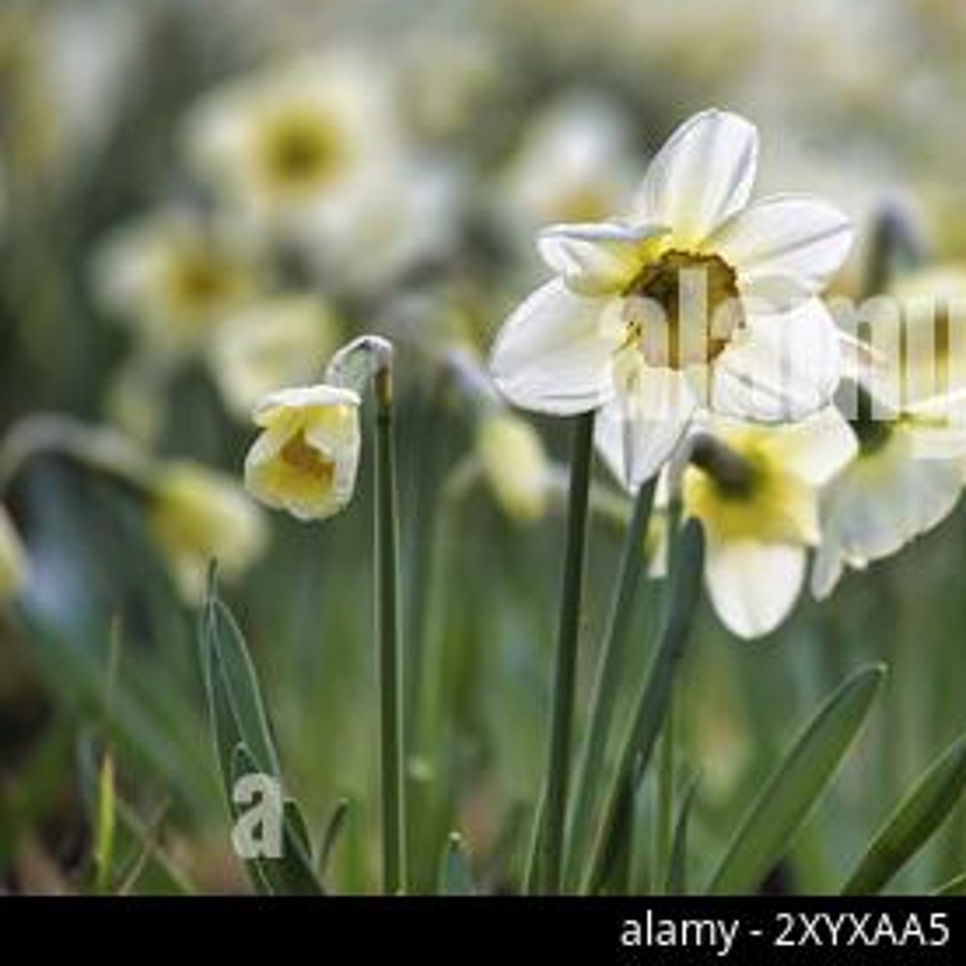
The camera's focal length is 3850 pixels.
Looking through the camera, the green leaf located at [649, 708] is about 0.854 meters away.
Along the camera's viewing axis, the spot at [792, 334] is 0.817 meters out.
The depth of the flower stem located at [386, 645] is 0.845 meters.
